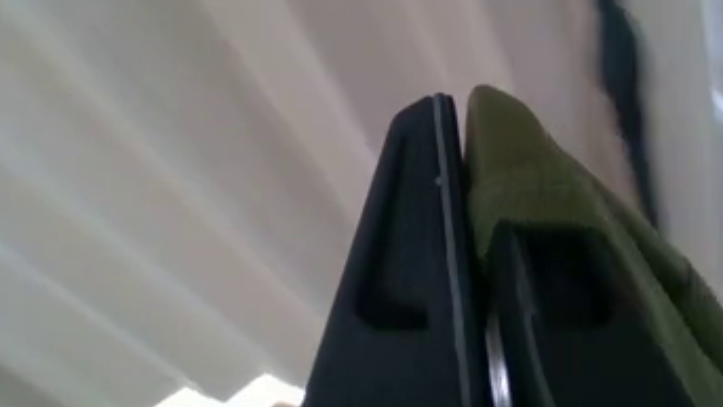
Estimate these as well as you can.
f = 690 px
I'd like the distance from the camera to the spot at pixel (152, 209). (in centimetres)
about 93.1 cm

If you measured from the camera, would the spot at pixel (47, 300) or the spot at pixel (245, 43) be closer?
the spot at pixel (245, 43)

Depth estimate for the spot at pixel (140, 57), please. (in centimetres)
about 73.5 cm

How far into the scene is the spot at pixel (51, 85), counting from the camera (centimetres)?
about 77.0 cm

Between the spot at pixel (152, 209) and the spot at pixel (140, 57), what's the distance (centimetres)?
about 25.7 cm

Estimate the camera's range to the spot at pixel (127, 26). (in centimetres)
about 70.7 cm

